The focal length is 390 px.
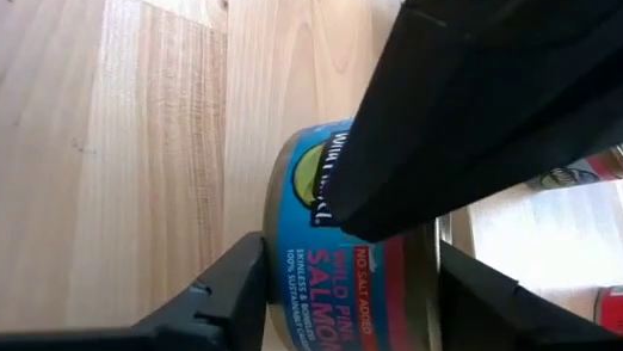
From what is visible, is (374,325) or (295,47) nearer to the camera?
(374,325)

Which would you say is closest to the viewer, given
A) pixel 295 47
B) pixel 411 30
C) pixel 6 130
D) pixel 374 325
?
pixel 411 30

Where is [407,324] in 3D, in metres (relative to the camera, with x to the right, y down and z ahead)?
(0.021, 0.032, 0.083)

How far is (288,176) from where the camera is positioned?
0.10 metres

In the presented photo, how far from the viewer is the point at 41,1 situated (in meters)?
0.12

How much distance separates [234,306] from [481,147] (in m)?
0.05

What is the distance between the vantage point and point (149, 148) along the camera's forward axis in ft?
0.43

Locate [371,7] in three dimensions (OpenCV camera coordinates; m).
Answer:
(0.036, -0.100, 0.235)

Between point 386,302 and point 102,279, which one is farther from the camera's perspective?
point 102,279

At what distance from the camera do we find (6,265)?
10.1cm

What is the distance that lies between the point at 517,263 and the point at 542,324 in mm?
134

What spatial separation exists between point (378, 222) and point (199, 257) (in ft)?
0.26

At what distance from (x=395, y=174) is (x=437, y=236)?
24 mm

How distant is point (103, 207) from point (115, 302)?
0.03 m

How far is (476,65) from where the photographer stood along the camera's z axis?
0.187 ft

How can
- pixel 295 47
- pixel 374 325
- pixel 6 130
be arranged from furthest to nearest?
pixel 295 47
pixel 6 130
pixel 374 325

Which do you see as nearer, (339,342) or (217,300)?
(217,300)

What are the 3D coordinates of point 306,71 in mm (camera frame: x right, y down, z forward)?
(-3, -49, 186)

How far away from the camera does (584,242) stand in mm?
239

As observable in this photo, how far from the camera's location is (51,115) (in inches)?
4.60

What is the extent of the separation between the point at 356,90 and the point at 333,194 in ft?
0.44

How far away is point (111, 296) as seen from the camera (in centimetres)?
11.3

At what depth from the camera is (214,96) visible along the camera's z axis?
0.500 ft
